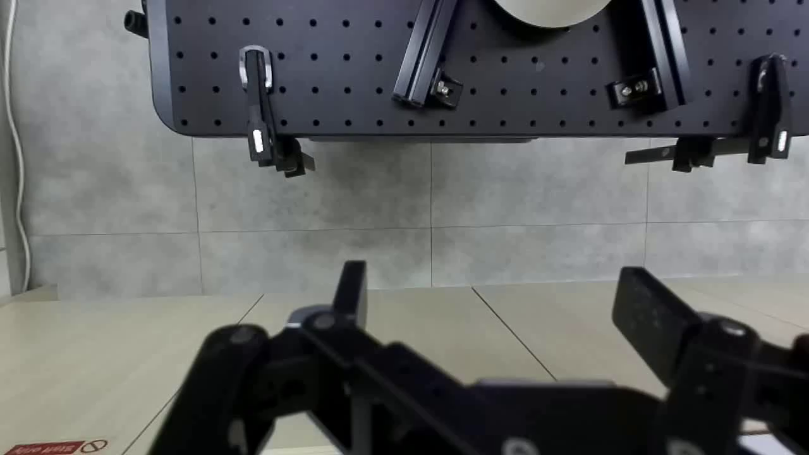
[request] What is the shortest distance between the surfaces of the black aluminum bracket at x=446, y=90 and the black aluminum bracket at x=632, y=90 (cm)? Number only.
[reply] 13.3
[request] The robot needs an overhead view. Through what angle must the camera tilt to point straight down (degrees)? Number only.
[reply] 9
